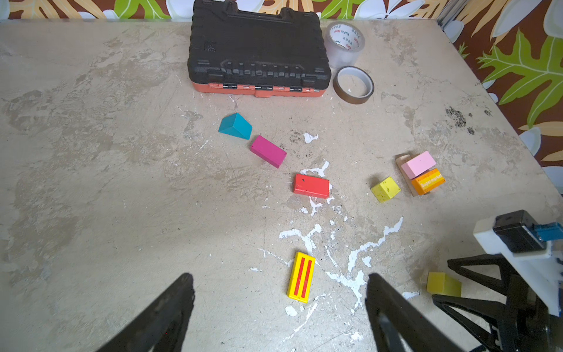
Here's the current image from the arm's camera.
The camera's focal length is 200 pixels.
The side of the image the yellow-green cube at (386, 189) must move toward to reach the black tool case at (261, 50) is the left.
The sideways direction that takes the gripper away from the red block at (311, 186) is left.
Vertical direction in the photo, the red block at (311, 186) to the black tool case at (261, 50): up.
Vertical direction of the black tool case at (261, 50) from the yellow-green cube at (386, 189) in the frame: up
